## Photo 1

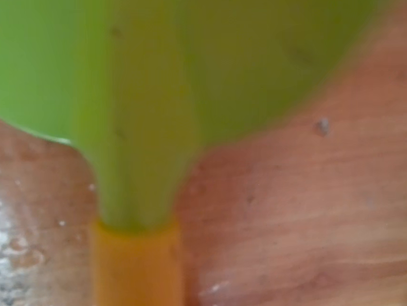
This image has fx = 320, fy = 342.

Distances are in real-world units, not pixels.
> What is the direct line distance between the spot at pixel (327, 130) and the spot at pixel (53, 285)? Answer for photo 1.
7.1 cm
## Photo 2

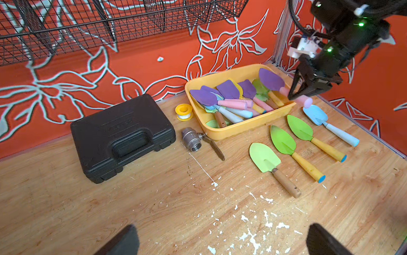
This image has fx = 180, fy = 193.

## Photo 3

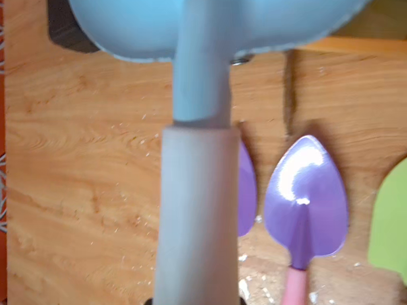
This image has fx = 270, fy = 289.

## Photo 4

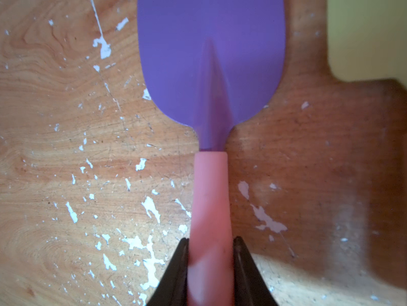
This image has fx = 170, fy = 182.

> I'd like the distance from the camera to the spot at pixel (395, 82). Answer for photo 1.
7.7 cm
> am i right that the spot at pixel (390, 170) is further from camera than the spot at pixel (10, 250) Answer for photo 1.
yep
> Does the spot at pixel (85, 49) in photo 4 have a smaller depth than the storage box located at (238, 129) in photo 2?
yep
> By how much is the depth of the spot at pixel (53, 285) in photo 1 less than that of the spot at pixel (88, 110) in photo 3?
35.8 cm
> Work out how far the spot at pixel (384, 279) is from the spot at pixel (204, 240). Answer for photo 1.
5.8 cm
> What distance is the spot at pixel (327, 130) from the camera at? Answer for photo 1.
7.6 cm
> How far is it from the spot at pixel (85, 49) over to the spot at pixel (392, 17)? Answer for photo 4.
16.8 cm
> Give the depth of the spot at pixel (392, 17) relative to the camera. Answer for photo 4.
5.7 cm
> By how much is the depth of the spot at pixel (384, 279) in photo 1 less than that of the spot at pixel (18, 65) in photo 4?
6.2 cm
